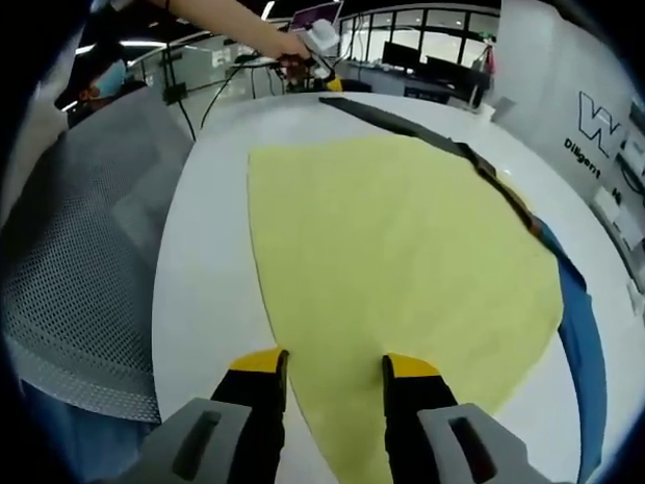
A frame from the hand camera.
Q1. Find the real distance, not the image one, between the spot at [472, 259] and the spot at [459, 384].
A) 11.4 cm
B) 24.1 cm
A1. A)

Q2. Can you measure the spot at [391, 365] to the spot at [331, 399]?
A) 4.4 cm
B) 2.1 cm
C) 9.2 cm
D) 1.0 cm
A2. A)

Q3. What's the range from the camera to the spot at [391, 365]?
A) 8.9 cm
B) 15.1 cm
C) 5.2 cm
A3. A)

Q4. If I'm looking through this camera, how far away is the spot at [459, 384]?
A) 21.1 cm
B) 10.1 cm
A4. B)

